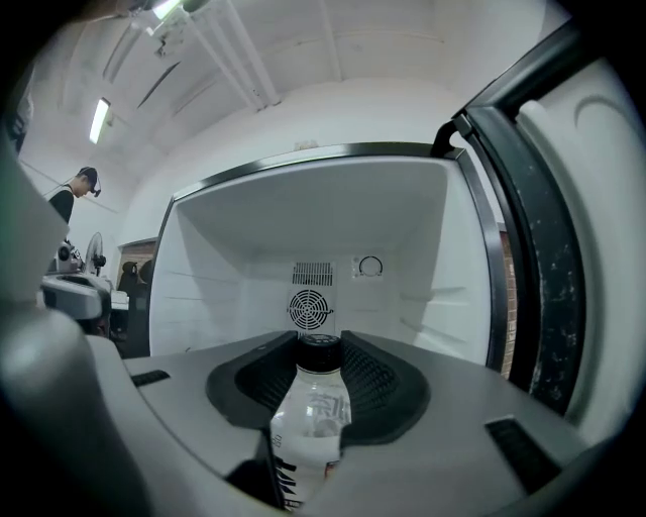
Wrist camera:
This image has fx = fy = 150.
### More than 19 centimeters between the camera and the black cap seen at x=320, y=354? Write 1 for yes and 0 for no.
0

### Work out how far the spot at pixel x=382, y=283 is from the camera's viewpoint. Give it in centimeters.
Approx. 29 centimeters.

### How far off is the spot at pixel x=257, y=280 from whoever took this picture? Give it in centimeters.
Approx. 35 centimeters.

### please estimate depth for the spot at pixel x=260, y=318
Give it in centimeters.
Approx. 33 centimeters.

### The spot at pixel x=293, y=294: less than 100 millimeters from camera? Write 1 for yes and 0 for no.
0

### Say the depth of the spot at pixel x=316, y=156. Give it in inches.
Approx. 5 inches.

